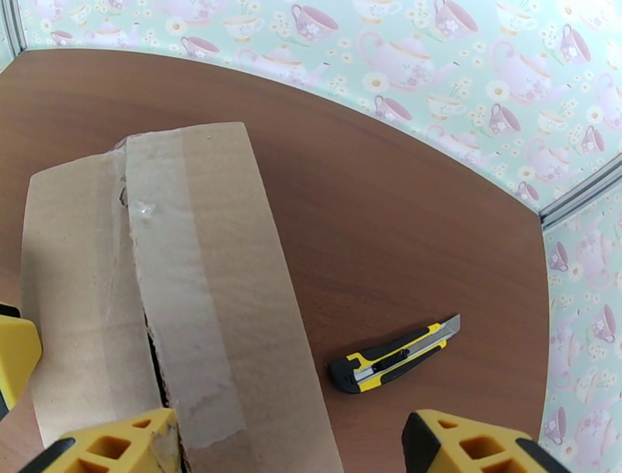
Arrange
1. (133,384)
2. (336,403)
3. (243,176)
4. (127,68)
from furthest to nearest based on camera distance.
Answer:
(127,68) > (336,403) > (243,176) > (133,384)

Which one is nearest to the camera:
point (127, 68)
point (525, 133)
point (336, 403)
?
point (336, 403)

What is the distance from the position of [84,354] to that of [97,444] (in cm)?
5.9

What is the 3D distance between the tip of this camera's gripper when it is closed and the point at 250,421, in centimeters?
4.3

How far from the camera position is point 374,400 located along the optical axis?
29.9 centimetres

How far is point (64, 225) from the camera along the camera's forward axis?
4.89 inches

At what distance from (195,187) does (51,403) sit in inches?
4.88

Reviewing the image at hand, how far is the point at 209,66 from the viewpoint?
0.399 meters

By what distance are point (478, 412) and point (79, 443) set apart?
1.337ft

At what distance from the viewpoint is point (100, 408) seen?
103 mm

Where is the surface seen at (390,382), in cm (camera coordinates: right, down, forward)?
(9.2, 12.4, 31.0)

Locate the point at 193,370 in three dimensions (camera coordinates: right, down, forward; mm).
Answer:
(-43, 43, 120)

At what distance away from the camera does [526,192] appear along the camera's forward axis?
1.680ft

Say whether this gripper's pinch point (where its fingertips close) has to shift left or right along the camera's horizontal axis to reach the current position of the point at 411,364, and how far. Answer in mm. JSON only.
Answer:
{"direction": "right", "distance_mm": 112}

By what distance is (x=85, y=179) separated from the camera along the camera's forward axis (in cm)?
13.5

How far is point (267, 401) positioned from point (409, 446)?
0.065 meters

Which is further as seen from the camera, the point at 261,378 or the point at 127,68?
the point at 127,68

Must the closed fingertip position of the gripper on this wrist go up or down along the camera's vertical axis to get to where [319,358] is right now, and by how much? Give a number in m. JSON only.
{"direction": "down", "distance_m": 0.043}

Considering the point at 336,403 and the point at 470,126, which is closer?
the point at 336,403

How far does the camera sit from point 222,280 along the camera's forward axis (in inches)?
5.48

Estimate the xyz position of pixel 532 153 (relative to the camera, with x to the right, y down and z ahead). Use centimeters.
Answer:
(40.3, -18.6, 42.9)

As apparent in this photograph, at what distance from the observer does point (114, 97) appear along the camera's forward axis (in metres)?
0.342

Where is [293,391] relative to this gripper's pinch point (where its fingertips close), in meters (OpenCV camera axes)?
(-0.005, 0.007, 0.044)

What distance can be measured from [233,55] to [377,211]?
0.327 meters

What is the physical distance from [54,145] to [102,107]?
3.23 inches

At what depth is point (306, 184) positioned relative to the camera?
364 millimetres

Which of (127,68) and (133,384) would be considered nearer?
(133,384)
